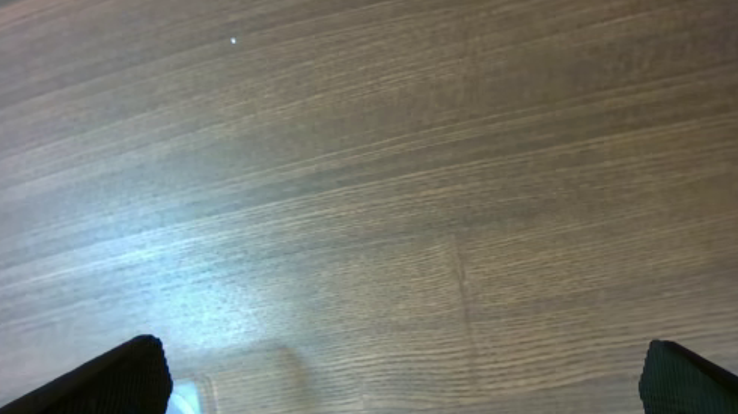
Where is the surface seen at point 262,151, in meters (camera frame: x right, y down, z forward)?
(-0.075, -0.040, 0.357)

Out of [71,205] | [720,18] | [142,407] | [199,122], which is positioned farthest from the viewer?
[71,205]

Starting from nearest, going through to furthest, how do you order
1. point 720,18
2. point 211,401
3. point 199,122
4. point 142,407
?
point 142,407 → point 720,18 → point 211,401 → point 199,122

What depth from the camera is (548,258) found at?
29.4cm

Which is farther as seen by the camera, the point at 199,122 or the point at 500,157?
the point at 199,122

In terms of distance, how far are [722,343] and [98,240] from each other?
0.426 meters

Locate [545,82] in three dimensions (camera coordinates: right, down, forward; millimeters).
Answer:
(115, -81, 305)

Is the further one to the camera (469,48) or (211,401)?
(211,401)

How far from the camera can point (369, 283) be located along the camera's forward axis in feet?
1.065

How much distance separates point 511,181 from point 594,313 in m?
0.094

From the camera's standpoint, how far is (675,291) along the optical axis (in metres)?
0.273

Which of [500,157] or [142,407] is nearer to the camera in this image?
[142,407]

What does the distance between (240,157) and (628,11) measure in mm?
282

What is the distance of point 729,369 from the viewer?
0.261m

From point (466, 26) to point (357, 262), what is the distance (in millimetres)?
176

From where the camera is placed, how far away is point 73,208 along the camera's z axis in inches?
15.63

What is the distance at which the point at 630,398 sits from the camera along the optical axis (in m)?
0.275

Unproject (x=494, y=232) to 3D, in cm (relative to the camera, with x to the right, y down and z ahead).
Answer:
(8.0, 1.6, 30.5)

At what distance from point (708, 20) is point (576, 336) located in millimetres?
212

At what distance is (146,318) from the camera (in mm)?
368

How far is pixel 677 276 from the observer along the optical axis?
27.3cm

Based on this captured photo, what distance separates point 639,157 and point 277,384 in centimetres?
27.4

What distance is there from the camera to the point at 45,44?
0.424 metres
